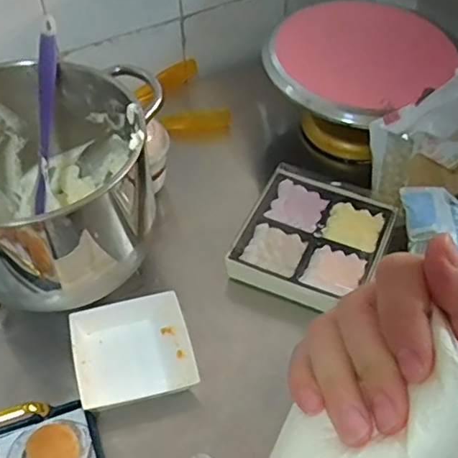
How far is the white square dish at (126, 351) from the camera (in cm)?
64.9
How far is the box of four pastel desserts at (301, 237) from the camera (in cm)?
73.8
